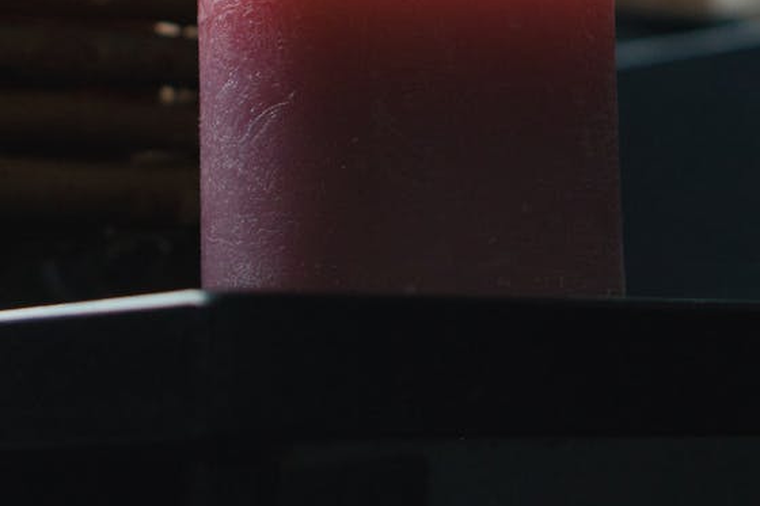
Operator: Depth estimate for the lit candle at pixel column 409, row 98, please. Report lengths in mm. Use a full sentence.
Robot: From the lens, the lit candle at pixel column 409, row 98 is about 535 millimeters away.
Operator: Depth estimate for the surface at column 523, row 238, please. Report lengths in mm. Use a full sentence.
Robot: From the lens, the surface at column 523, row 238 is about 538 millimeters away.
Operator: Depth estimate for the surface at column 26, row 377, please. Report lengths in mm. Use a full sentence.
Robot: From the lens, the surface at column 26, row 377 is about 499 millimeters away.
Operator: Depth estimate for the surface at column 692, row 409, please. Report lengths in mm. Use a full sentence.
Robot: From the lens, the surface at column 692, row 409 is about 506 millimeters away.
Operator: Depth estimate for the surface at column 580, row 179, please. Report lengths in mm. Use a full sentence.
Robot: From the lens, the surface at column 580, row 179 is about 546 millimeters away.
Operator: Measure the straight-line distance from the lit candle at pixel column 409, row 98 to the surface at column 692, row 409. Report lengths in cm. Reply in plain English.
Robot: Straight-line distance, the lit candle at pixel column 409, row 98 to the surface at column 692, row 409: 7.1 centimeters.
